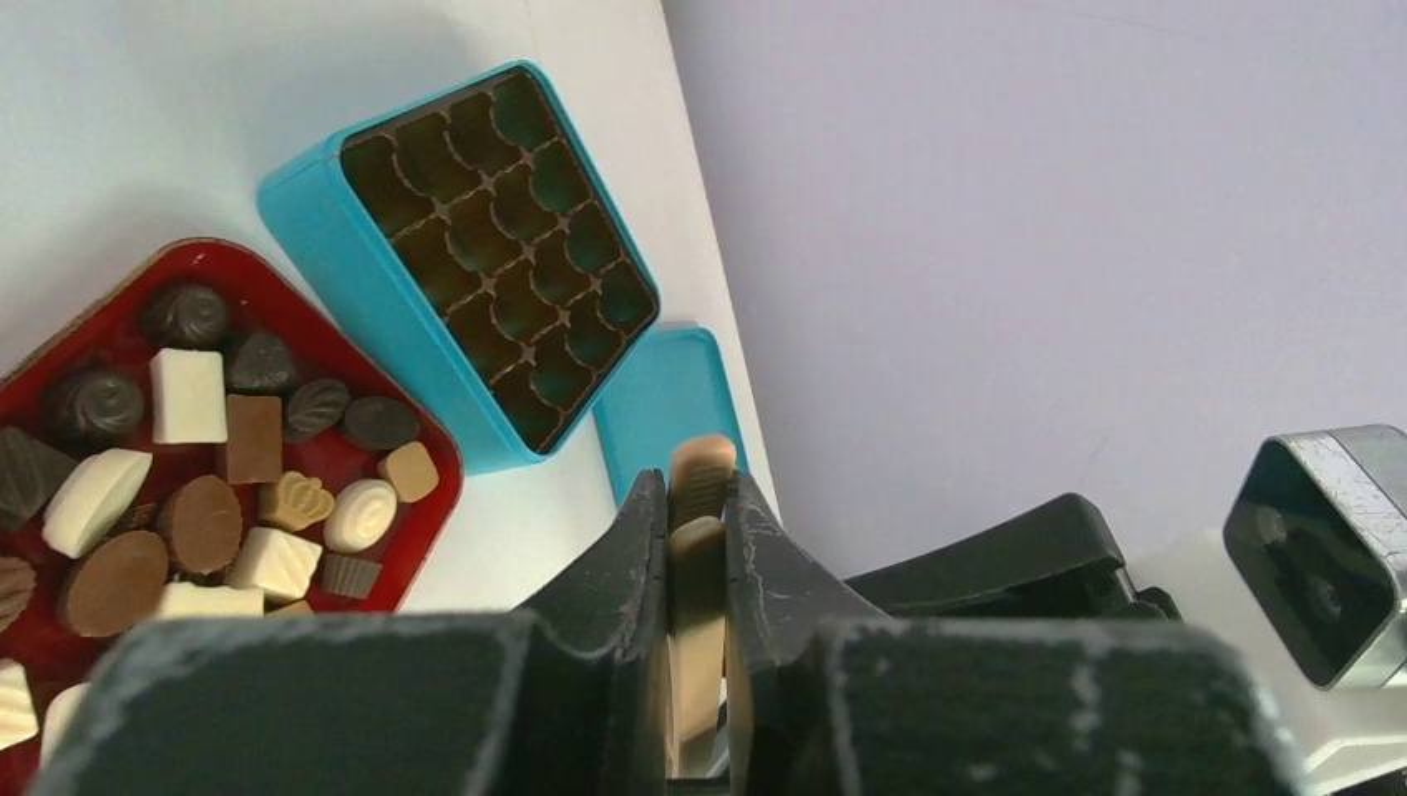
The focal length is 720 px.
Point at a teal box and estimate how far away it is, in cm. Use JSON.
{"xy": [442, 216], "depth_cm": 35.2}
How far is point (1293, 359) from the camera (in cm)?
56.8
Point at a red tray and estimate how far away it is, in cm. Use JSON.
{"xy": [100, 340], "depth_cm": 25.5}
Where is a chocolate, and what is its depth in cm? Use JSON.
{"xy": [110, 597], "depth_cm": 23.7}
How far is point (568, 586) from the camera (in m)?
0.087
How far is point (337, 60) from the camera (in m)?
0.374
